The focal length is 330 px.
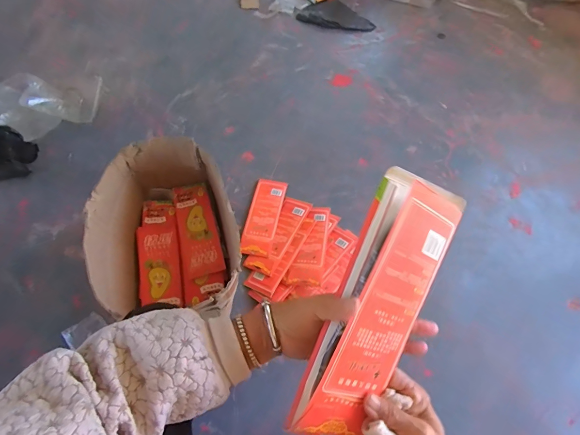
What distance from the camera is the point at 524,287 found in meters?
0.927

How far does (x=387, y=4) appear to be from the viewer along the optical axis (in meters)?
1.520

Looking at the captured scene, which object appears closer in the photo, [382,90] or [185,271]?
[185,271]

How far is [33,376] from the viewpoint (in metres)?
0.264

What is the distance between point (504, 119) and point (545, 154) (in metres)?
0.177

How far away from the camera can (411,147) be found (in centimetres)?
112.4

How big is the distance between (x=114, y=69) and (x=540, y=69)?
1586mm

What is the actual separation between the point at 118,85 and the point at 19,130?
1.174 ft

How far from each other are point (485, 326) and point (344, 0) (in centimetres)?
141.1

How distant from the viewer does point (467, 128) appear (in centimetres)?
120.0

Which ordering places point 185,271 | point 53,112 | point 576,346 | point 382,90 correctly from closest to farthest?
point 185,271 < point 576,346 < point 53,112 < point 382,90

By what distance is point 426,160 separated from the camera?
110.1 centimetres

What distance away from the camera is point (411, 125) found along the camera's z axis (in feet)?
3.760

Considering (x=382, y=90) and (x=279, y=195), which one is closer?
(x=279, y=195)

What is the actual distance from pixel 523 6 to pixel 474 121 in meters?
0.836

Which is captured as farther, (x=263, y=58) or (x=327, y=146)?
(x=263, y=58)

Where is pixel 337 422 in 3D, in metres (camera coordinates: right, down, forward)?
(0.042, 0.187, 0.308)

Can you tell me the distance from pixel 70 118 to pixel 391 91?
1107 mm

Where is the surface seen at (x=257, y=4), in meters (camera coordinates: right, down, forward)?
(-0.146, -0.929, 1.441)

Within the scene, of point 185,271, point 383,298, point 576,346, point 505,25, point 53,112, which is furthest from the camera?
point 505,25

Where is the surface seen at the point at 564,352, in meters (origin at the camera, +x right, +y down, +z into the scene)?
(0.669, 0.333, 0.876)

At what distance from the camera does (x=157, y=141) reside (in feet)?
2.290

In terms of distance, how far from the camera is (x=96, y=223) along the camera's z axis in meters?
0.630
